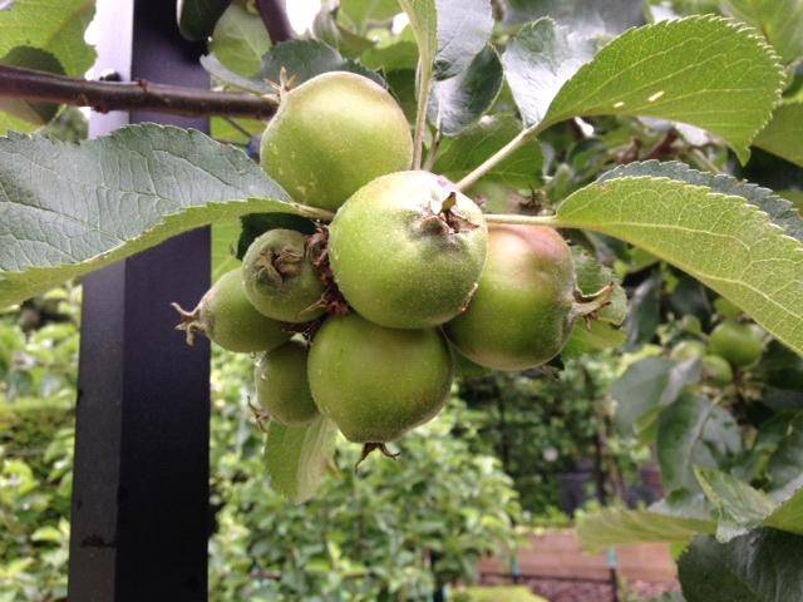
the small green fruit at column 408, row 250 depth:
25.7 centimetres
depth at the spot at column 760, row 290:
26.4 centimetres
measured depth of the cluster of green apple at column 379, row 275:
25.8 centimetres
the spot at column 314, row 292 depth:
28.1 centimetres
depth of the spot at column 39, row 256:
25.7 centimetres
